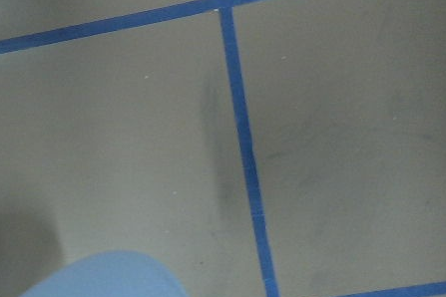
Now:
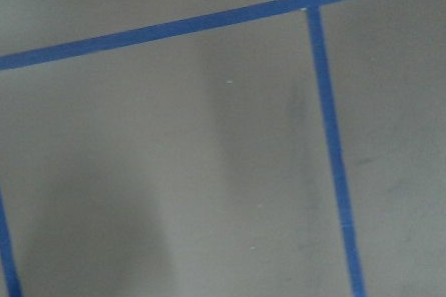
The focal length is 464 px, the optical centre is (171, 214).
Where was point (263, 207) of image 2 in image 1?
[178, 195]
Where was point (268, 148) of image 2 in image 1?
[184, 139]
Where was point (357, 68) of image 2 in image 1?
[270, 65]
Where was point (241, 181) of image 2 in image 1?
[158, 170]
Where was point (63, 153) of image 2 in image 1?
out of view
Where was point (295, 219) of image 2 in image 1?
[208, 207]
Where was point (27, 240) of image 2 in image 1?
out of view
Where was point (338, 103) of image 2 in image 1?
[251, 98]
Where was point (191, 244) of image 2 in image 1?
[110, 226]
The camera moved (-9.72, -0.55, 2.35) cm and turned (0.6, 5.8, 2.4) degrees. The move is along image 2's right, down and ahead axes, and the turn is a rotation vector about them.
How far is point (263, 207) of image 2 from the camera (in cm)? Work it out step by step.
Same point in image 1: (178, 195)
Lens distortion: small
Corrected for the turn = (178, 195) rotated by (-0.6, -5.8, -2.4) degrees = (130, 201)
Shift in x = 130 - 263 = -133 px
Pixels from centre = 130 - 171 = -41 px
Depth = (focal length * move right - pixels from centre * move ahead) / shift = (464 * (-9.72) - (-41) * 2.35) / (-133) = (-4510.08 - (-96.35)) / (-133) = -4413.73 / (-133) = 33.2 cm
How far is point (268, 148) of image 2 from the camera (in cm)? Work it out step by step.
Same point in image 1: (184, 139)
Lens distortion: small
Corrected for the turn = (184, 139) rotated by (-0.6, -5.8, -2.4) degrees = (134, 144)
Shift in x = 134 - 268 = -134 px
Pixels from centre = 134 - 171 = -37 px
Depth = (focal length * move right - pixels from centre * move ahead) / shift = (464 * (-9.72) - (-37) * 2.35) / (-134) = (-4510.08 - (-86.95)) / (-134) = -4423.13 / (-134) = 33.0 cm
